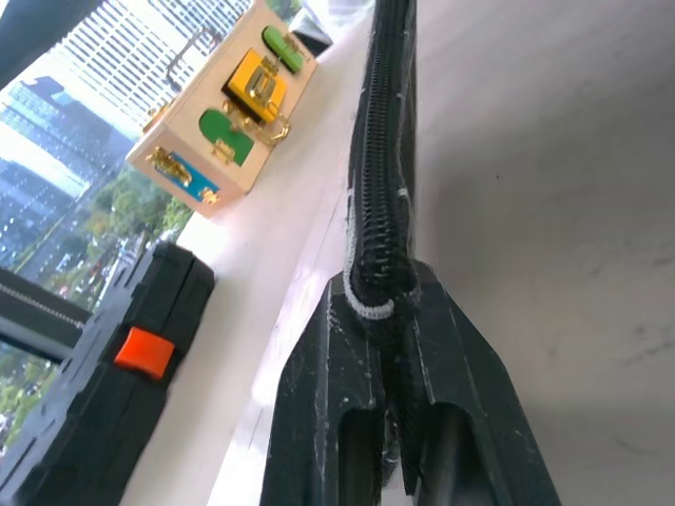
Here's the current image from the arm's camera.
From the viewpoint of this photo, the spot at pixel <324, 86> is 495 millimeters away.
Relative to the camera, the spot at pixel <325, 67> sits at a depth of 550 millimeters.
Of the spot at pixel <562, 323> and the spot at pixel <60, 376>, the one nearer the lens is the spot at pixel <562, 323>.
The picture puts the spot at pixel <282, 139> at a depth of 485 millimeters.
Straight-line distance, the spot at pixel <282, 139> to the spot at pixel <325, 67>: 139 millimeters.
